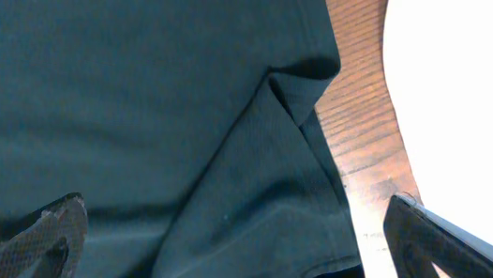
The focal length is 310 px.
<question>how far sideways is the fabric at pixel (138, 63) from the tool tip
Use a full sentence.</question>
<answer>With respect to the gripper tips, the lateral displacement of the fabric at pixel (138, 63) is 74 millimetres left.</answer>
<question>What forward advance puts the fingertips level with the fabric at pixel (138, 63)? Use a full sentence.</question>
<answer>Counting only the direction the gripper points, the fabric at pixel (138, 63) is ahead of the jaw tips by 150 millimetres.</answer>
